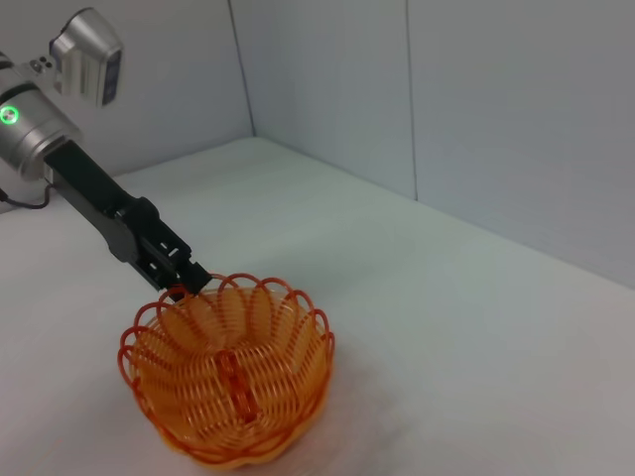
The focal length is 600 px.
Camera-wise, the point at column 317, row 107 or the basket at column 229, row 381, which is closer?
the basket at column 229, row 381

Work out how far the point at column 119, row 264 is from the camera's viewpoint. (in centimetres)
~62.8 cm

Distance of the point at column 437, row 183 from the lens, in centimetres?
~62.4 cm

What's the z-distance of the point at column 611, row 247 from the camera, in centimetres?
~47.8 cm

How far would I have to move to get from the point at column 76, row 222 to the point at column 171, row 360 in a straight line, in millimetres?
~371 mm

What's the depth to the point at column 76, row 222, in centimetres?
~74.1 cm

